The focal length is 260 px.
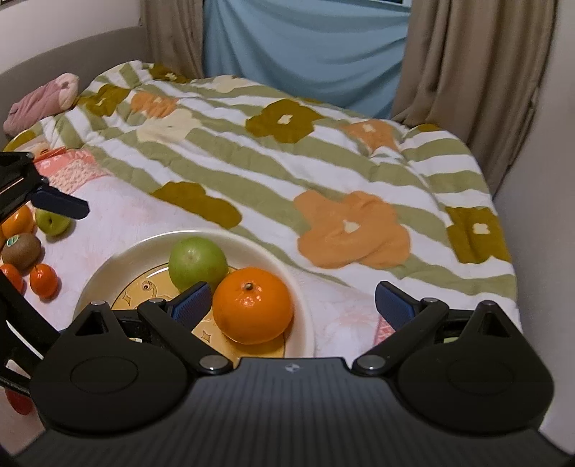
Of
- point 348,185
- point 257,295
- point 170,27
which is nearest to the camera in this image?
point 257,295

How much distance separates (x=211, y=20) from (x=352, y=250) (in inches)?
61.54

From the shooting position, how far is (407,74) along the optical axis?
3.075 feet

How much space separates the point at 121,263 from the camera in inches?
8.57

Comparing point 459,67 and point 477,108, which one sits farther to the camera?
point 477,108

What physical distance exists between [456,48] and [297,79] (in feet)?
2.823

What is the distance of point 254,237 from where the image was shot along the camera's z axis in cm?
53.9

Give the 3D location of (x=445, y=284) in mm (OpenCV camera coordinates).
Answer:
(316, 131, 475)

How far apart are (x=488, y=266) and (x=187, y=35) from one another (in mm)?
1711

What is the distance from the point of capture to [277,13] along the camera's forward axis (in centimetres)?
111.3

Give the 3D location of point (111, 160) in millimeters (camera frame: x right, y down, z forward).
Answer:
(-602, -203, 737)

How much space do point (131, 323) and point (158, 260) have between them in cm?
18.2

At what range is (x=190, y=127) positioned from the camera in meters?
0.834

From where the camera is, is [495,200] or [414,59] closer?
[414,59]

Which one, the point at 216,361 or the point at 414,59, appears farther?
the point at 414,59

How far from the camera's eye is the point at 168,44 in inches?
49.30

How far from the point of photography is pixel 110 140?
809 mm

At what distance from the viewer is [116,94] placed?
2.996 feet

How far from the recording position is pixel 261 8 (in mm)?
1115

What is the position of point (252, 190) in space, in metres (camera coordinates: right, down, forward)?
(-0.091, -0.072, 0.635)

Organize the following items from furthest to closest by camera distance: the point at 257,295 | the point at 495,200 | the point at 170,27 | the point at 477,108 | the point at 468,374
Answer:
the point at 170,27, the point at 495,200, the point at 477,108, the point at 257,295, the point at 468,374

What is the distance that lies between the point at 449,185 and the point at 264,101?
0.742m

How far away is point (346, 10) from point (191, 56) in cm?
91.0
